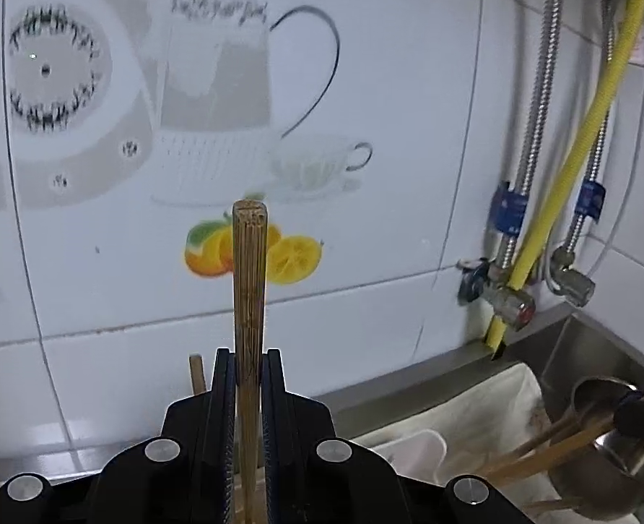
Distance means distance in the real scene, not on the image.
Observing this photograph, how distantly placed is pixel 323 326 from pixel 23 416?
0.801 feet

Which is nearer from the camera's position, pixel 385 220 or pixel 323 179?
pixel 323 179

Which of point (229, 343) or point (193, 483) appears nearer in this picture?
point (193, 483)

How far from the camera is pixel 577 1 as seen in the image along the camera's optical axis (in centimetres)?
36.1

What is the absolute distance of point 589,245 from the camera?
566 millimetres

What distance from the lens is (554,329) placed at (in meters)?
0.57

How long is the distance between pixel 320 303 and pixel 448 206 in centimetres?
13.9

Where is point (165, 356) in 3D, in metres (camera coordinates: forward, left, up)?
(0.293, 0.108, -0.067)

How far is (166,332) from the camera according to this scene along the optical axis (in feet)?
0.94

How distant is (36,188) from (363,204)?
218 millimetres

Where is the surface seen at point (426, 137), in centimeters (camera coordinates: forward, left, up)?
(32.6, -8.2, 9.3)

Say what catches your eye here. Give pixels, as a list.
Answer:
- upright wooden chopstick (249, 282)

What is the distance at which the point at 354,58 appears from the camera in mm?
266

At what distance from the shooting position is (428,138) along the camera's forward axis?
0.33 metres

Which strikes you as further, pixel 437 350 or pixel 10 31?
pixel 437 350

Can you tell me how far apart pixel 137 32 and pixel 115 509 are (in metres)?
0.22

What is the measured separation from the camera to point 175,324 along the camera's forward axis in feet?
0.94

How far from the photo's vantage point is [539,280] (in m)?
0.49
